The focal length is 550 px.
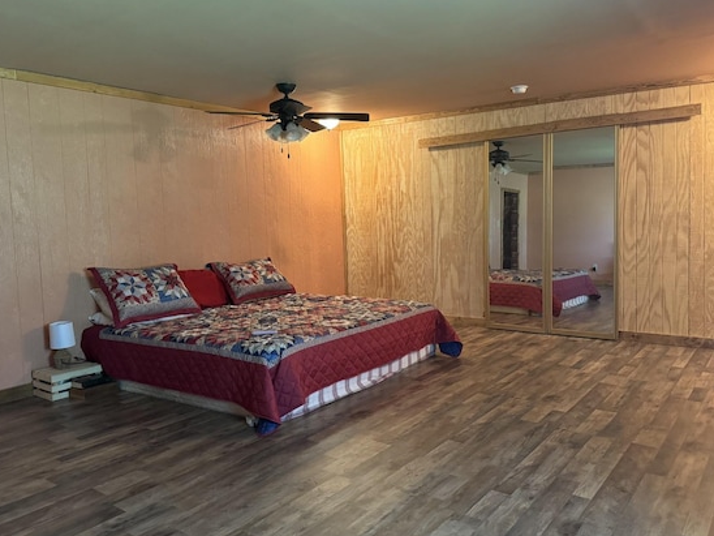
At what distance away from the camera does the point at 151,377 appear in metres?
3.91

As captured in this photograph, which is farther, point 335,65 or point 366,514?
point 335,65

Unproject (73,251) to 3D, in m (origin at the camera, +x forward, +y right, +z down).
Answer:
(4.42, -2.29, -0.14)

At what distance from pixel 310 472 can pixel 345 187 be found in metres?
4.82

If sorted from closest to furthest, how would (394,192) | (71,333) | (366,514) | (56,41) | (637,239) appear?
(366,514), (56,41), (71,333), (637,239), (394,192)

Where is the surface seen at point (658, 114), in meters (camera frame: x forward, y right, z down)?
(5.05, 2.74, -1.40)

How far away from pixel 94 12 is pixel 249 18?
0.83 meters

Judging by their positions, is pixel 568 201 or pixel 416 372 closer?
pixel 416 372

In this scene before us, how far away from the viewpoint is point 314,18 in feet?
10.3

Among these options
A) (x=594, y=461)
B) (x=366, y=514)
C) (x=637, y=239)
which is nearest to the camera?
(x=366, y=514)

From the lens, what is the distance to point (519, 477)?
2.65m

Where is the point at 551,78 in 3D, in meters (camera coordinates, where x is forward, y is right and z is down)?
(4.76, 1.68, -1.63)

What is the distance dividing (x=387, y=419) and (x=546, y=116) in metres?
3.73

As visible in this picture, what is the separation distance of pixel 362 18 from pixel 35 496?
2.99 m

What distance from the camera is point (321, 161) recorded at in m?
6.82

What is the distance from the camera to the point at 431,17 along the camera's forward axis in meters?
3.18

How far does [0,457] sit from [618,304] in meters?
5.15

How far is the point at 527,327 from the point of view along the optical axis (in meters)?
5.93

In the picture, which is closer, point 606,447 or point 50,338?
point 606,447

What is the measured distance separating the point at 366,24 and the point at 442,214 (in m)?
3.43

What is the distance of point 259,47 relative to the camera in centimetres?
362

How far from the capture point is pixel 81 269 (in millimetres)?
4474

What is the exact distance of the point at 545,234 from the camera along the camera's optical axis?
18.9 ft
